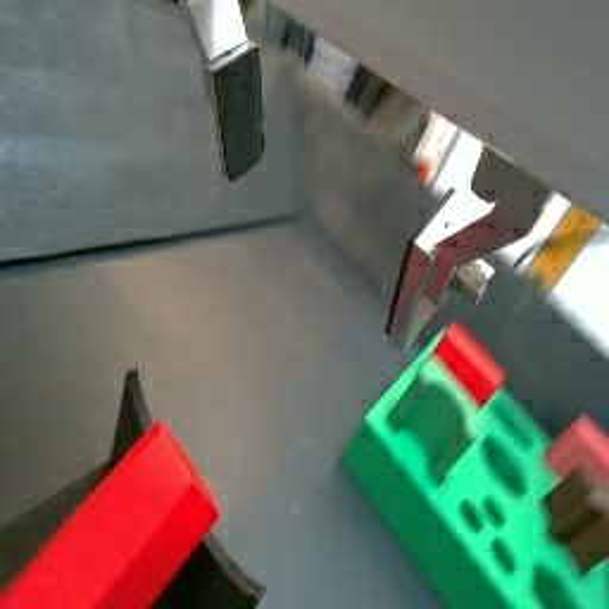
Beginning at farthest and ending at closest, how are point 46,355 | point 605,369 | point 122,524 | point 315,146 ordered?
1. point 315,146
2. point 605,369
3. point 46,355
4. point 122,524

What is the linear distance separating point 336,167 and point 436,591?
0.457m

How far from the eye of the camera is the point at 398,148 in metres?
0.554

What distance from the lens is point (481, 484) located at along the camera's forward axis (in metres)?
0.345

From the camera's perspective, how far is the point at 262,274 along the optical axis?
47.9 centimetres

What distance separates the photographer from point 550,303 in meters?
0.466

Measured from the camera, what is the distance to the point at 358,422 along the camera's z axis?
0.396 meters

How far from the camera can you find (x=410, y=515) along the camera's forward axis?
0.317 metres

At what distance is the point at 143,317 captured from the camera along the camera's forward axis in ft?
1.143

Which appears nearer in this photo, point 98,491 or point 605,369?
point 98,491

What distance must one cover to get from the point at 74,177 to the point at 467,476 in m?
0.427

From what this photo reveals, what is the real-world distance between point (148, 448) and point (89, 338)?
17.5cm

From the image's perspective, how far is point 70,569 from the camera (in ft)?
0.500

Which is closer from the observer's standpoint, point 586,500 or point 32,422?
point 32,422

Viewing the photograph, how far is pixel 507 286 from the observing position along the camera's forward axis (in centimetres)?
49.0

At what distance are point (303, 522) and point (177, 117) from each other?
36.8 centimetres

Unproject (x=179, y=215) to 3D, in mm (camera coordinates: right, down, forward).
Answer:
(-140, -80, 441)

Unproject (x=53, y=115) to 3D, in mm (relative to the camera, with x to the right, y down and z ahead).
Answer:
(-227, -132, 341)

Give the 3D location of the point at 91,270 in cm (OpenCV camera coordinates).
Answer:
(-19.7, -2.5, 35.3)

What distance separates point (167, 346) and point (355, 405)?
20.5cm

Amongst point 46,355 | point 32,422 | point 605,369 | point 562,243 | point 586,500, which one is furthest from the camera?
point 562,243

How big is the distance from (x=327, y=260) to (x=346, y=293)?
5.8 cm

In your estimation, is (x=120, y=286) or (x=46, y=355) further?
(x=120, y=286)
